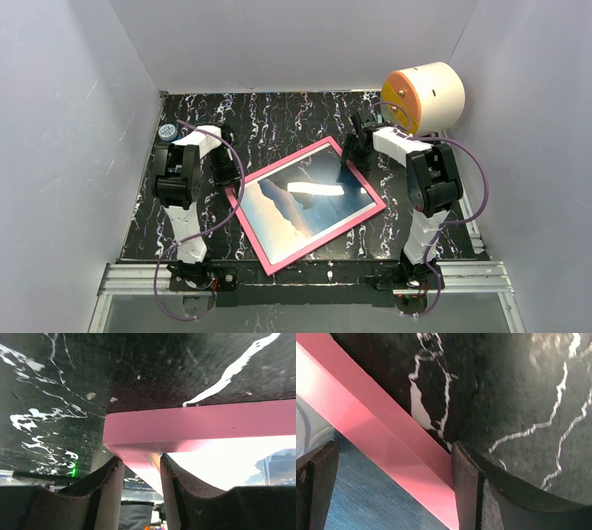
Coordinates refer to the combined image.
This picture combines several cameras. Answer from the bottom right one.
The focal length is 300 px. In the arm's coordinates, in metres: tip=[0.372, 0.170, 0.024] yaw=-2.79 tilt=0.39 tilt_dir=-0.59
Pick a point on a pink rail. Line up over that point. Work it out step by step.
Pink rail: pixel (377, 423)
Going straight down, the gripper lands at: (392, 447)
Error right in the image ≈ -0.004 m
Error up in the image ≈ 0.019 m
Image right, in the arm's axes = (cos(yaw), sin(yaw)) = (cos(-2.79), sin(-2.79)) = (-0.939, -0.344)
Image up, in the arm's axes = (-sin(yaw), cos(yaw)) = (0.344, -0.939)
Move = error right × image right + error up × image up = -0.004 × (-0.939, -0.344) + 0.019 × (0.344, -0.939) = (0.010, -0.016) m
Goal = tip + move = (0.372, 0.170) + (0.010, -0.016) = (0.382, 0.154) m
Length of the move = √(0.010² + (-0.016)²) = 0.019 m
Lined up to begin with (within 0.02 m)? 0.019 < 0.02, so yes
